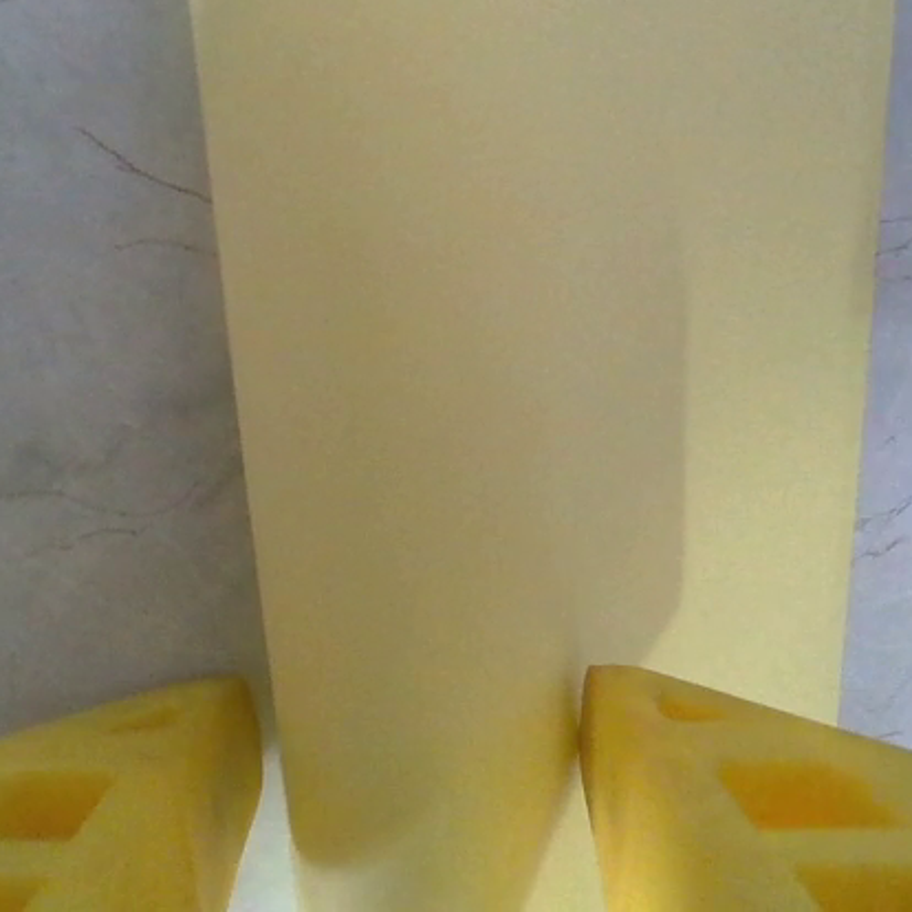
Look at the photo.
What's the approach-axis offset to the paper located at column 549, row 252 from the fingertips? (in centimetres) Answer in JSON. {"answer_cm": 2.2}
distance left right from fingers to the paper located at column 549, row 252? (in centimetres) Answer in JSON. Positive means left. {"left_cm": -1.5}
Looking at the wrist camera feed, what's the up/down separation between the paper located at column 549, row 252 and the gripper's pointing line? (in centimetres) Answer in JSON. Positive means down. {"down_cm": -4.4}
